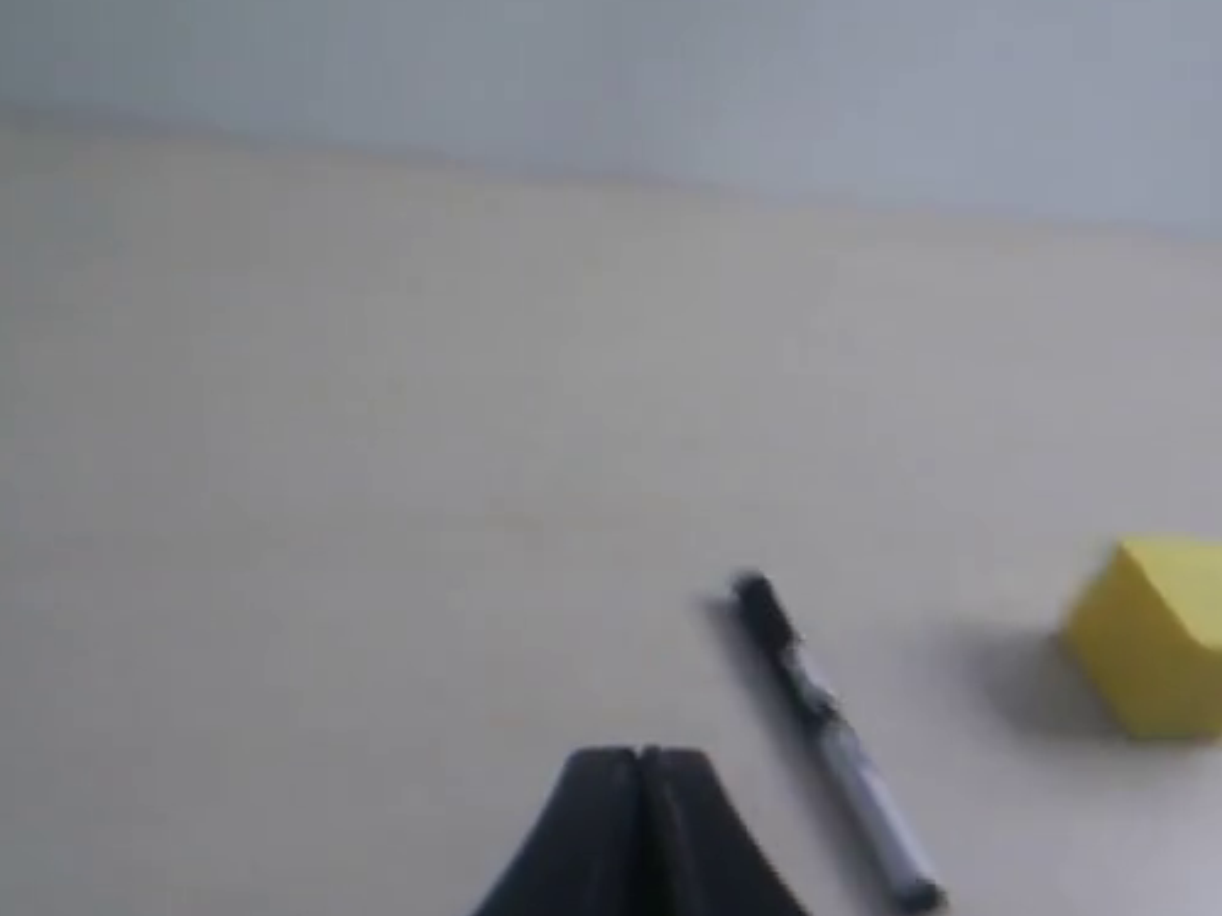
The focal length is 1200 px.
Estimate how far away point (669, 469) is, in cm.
55.2
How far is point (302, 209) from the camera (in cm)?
61.8
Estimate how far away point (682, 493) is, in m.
0.54
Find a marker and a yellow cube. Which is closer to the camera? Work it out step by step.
Marker: pixel (912, 882), depth ≈ 41.4 cm
Yellow cube: pixel (1184, 642), depth ≈ 48.3 cm
Comparison: 41.4 < 48.3
Closer: marker
